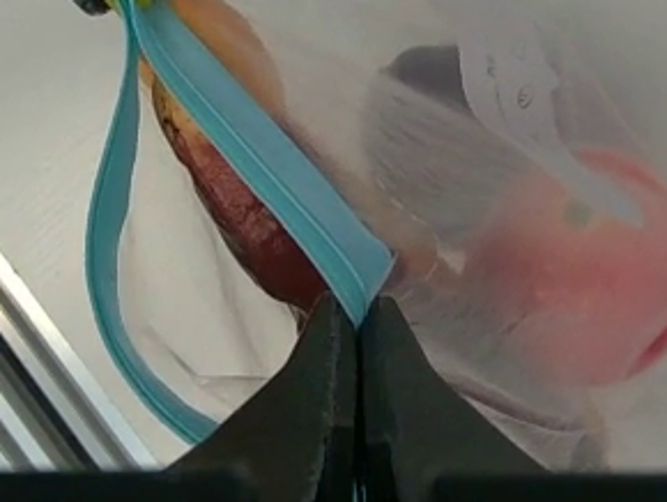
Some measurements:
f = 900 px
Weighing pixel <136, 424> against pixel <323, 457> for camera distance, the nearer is pixel <323, 457>.
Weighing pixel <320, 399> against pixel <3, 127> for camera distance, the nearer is pixel <320, 399>.
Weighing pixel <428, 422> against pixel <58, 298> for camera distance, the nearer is pixel <428, 422>.
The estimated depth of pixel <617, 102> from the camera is 42.1 centimeters.
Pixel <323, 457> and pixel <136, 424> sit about 40.3 centimeters from each other.
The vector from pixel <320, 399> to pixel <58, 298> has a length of 40.1 centimeters.
